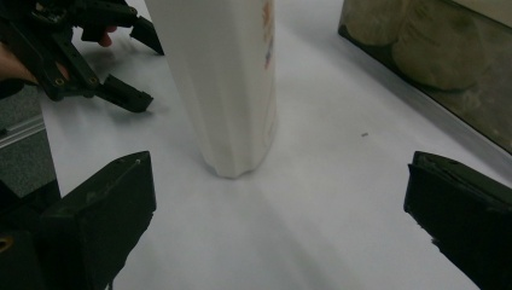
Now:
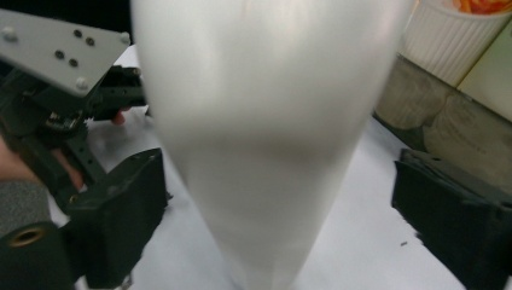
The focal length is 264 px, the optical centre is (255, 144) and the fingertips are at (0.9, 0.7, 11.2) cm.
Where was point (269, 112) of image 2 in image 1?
out of view
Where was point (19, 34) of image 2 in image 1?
out of view
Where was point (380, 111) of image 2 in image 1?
[352, 31]
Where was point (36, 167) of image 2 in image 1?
[23, 50]
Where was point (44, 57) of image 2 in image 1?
out of view
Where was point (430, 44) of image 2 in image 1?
out of view
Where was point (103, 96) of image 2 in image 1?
[86, 5]
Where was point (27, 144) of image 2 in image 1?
[13, 28]
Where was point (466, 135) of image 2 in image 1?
[423, 32]
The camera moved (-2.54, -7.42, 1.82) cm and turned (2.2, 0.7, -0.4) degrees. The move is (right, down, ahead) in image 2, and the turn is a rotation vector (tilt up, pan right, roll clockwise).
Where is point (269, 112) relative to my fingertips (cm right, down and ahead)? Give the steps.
Match in image 1: out of view, so can't triangulate
Depth by eye: about 11.4 cm
Right of the camera = (x - centre x) * depth / focal length = (269 - 255) * 11.4 / 264 = 0.6 cm
Down from the camera = (y - centre y) * depth / focal length = (112 - 144) * 11.4 / 264 = -1.4 cm
From the fingertips = (right, down, depth) - fingertips = (0.6, -1.4, 11.4) - (0.9, 0.7, 11.2) = (-0.3, -2.1, 0.2) cm
Is that point where the fingertips would close? no
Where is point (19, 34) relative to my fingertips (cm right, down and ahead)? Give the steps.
Match in image 1: out of view, so can't triangulate
Depth by eye: about 13.6 cm
Right of the camera = (x - centre x) * depth / focal length = (19 - 255) * 13.6 / 264 = -12.2 cm
Down from the camera = (y - centre y) * depth / focal length = (34 - 144) * 13.6 / 264 = -5.7 cm
From the fingertips = (right, down, depth) - fingertips = (-12.2, -5.7, 13.6) - (0.9, 0.7, 11.2) = (-13.1, -6.4, 2.4) cm
Is that point where the fingertips would close? no
